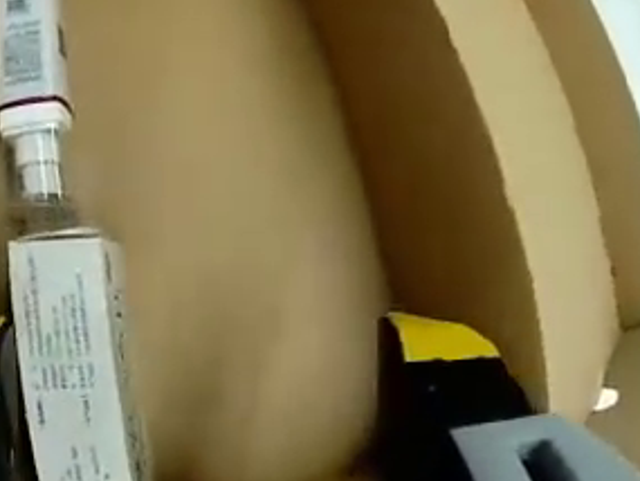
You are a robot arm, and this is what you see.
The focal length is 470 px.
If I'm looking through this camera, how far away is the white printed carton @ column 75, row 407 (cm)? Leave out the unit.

11

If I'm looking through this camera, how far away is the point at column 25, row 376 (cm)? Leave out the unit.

11

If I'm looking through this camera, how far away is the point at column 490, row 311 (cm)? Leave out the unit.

15

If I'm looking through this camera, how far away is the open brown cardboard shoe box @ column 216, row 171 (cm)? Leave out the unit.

19

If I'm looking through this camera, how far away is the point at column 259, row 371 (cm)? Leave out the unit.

19

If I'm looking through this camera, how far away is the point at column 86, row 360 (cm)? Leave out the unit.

11

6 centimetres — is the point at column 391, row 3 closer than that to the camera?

No

